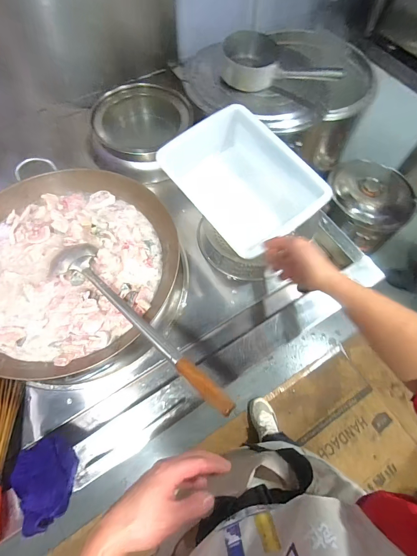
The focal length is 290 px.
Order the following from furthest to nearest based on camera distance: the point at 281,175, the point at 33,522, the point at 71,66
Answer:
the point at 71,66
the point at 281,175
the point at 33,522

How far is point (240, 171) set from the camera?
2.709 ft

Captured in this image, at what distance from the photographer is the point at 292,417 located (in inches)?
54.16

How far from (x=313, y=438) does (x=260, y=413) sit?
0.28m

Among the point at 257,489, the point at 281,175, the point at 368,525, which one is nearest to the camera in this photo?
the point at 368,525

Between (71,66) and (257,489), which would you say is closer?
(257,489)

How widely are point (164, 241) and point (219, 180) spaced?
0.26 meters

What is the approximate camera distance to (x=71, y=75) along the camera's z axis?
210.1cm

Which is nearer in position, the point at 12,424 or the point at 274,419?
the point at 12,424

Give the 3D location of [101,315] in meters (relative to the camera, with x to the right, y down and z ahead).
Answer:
(-0.226, 0.080, 0.621)

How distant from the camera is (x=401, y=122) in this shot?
132.6cm

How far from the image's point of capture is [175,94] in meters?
0.96

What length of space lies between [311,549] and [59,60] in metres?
2.68

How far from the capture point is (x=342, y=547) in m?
0.22

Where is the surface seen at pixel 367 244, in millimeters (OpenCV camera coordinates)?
(773, -165, 1433)

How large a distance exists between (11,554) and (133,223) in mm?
1548

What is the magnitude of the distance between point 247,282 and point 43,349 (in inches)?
20.14

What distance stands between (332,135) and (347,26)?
0.53 meters

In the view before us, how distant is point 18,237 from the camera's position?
2.264 feet

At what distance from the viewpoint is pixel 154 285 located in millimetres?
665

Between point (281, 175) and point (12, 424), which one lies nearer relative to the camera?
point (12, 424)

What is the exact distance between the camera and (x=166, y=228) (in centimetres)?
67.3

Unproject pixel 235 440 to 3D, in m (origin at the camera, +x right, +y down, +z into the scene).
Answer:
(0.125, 0.745, 1.348)
